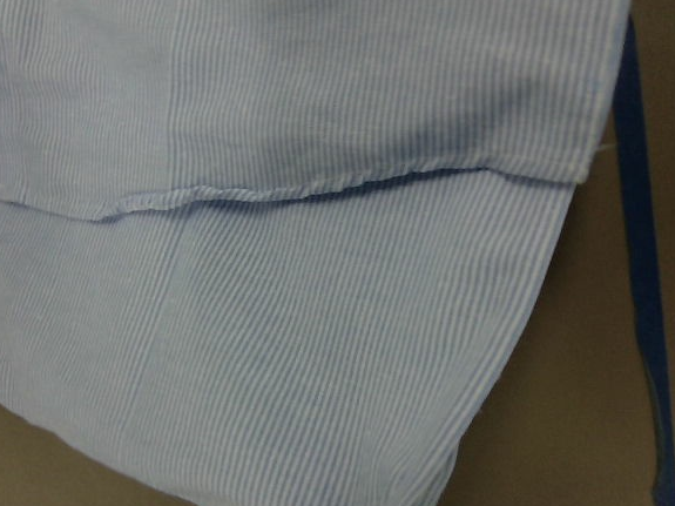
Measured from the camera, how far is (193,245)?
0.797 feet

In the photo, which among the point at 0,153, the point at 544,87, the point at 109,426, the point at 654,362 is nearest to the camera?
the point at 544,87

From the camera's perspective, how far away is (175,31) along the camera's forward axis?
0.235 meters

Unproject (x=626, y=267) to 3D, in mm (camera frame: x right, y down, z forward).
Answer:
(109, 5, 208)

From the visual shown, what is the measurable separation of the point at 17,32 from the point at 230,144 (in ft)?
0.452

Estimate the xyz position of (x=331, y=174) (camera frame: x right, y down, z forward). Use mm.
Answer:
(-2, -31, 217)

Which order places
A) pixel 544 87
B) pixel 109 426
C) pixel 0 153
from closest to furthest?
pixel 544 87 → pixel 109 426 → pixel 0 153

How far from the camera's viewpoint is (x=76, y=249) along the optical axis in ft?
0.917

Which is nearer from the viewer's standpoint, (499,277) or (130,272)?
(499,277)

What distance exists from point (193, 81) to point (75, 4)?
7.6 centimetres

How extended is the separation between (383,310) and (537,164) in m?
0.078

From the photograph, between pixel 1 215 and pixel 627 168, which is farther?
pixel 1 215

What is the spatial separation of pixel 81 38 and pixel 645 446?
0.998 feet

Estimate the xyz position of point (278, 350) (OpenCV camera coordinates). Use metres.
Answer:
(-0.024, 0.040, 0.223)

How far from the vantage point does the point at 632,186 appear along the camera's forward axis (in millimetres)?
204

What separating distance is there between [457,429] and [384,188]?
9.4 centimetres

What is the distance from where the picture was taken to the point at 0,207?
296 mm

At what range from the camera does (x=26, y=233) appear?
11.54 inches

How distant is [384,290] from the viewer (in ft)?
0.702

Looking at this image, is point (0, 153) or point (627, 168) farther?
point (0, 153)

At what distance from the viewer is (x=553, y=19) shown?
0.615ft

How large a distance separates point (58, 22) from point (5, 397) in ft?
0.659

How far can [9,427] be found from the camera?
31.8cm
